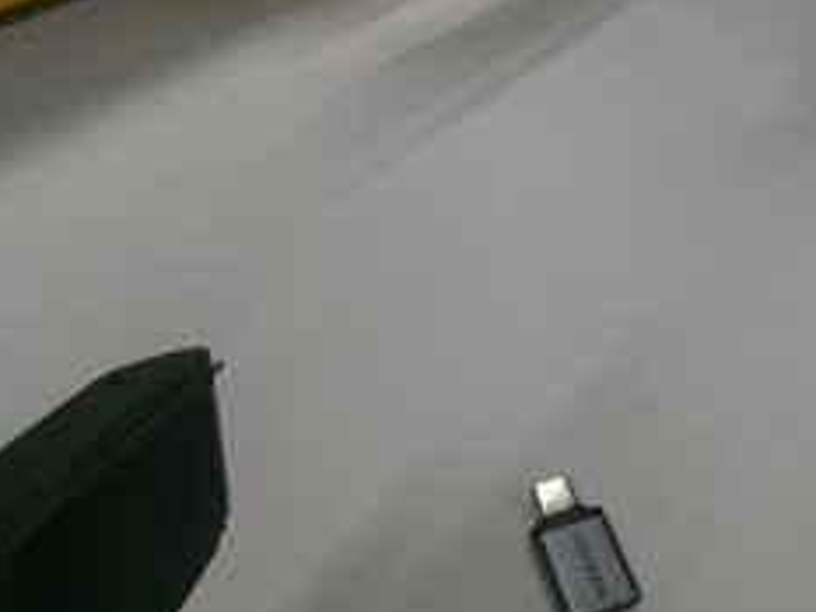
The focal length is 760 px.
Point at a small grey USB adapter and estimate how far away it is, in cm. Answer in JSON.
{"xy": [572, 543], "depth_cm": 13.9}
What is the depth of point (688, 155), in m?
0.216
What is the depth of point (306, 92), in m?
0.212
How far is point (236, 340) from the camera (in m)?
0.161
